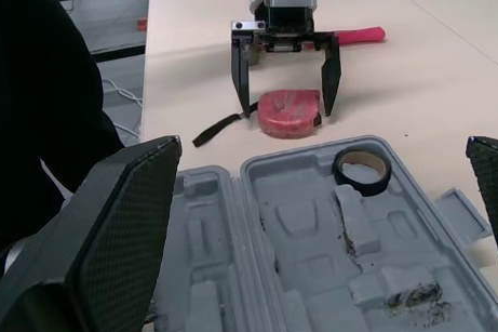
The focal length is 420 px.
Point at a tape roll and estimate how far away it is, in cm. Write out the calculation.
Location: (377, 161)
Edge pixels: (336, 158), (387, 182)
Apparent size = sqrt((387 - 336)^2 + (182 - 158)^2) = 56 px
True size: about 4.2 cm
Distance from the camera = focal length * true size / apparent size = 420 * 4.2 / 56 = 31.5 cm
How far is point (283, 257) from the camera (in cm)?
25.8
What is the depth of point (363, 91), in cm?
41.4
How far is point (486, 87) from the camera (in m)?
0.413
